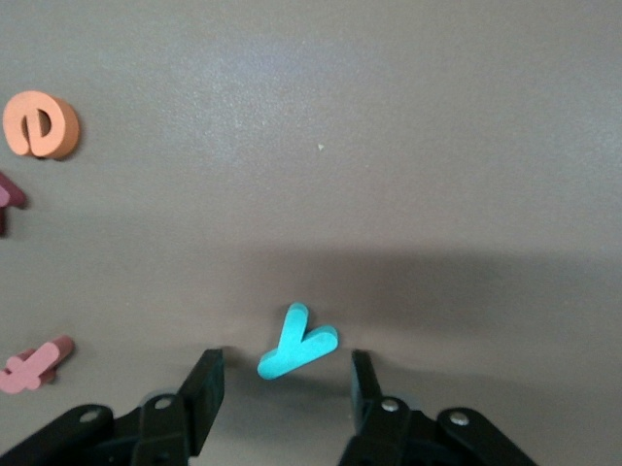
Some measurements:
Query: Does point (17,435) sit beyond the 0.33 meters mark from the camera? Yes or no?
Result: no
